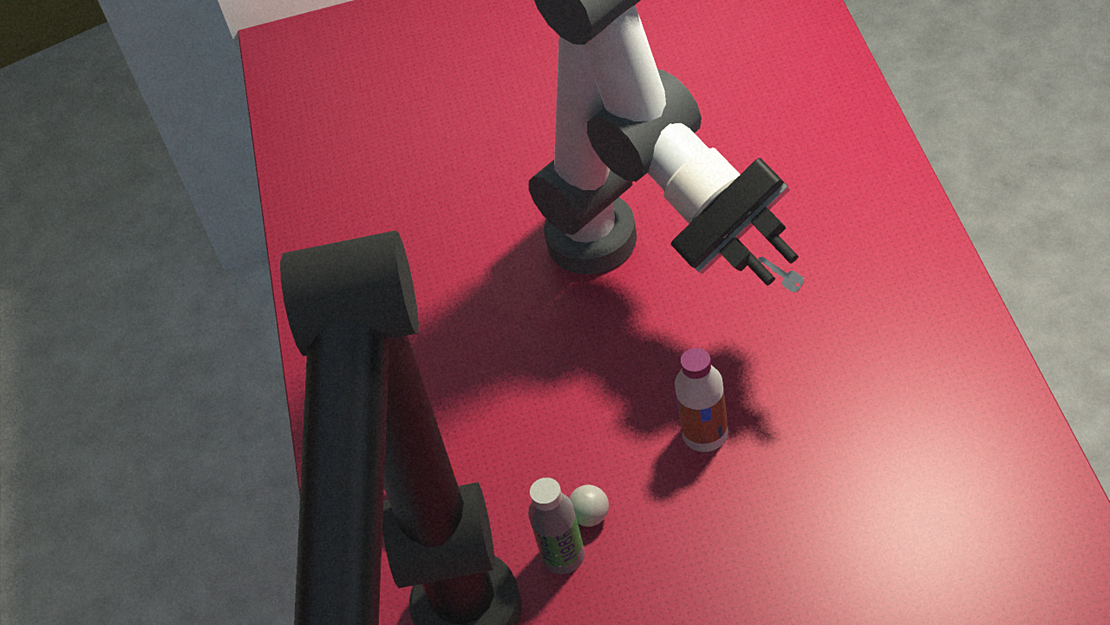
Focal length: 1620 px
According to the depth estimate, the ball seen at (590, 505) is 1.66 metres from the camera.
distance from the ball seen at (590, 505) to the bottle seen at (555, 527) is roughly 0.08 metres
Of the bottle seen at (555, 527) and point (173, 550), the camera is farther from point (173, 550).
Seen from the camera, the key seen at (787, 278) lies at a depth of 1.65 metres.
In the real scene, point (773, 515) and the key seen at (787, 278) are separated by 0.24 metres, point to point.
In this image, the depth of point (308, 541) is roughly 1.23 metres.
